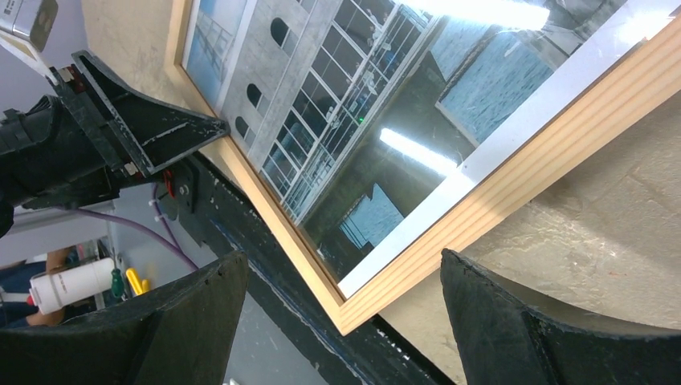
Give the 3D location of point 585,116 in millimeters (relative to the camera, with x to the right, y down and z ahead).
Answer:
(101, -34, 146)

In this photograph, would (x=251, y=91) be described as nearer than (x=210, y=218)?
Yes

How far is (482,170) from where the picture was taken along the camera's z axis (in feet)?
0.59

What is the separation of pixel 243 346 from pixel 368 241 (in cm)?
32.0

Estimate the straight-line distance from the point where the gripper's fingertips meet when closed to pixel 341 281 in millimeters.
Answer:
140

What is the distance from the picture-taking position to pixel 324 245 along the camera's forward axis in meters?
0.29

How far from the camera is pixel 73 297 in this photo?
81.6cm

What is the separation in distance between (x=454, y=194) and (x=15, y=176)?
30.8 centimetres

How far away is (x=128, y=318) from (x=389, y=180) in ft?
0.57

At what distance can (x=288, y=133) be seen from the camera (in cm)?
28.0

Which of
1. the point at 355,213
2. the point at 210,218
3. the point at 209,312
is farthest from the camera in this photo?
the point at 210,218

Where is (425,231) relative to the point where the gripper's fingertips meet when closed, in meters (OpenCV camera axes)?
(0.050, -0.005, 0.066)

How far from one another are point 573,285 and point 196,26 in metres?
0.37

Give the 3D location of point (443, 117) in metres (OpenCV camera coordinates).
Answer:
(0.053, -0.043, 0.189)

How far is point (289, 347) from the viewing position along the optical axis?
1.271 feet

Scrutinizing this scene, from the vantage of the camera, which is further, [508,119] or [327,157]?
[327,157]

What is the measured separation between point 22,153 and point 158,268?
0.44 m

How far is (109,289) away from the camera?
2.913 ft

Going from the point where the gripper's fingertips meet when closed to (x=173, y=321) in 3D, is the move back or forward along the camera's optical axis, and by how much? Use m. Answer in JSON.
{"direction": "back", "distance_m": 0.064}

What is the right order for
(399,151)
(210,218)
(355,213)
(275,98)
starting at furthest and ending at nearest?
(210,218)
(275,98)
(355,213)
(399,151)

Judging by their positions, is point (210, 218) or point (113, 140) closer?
point (113, 140)

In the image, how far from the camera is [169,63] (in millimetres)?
377

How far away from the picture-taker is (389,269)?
0.785 ft

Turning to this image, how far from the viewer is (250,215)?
378 mm

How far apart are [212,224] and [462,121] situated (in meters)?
0.35

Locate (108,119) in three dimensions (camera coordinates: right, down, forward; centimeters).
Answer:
(-18.7, -6.1, 26.9)

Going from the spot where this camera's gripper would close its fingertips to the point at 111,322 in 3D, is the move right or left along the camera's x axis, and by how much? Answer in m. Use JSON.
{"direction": "left", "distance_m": 0.045}
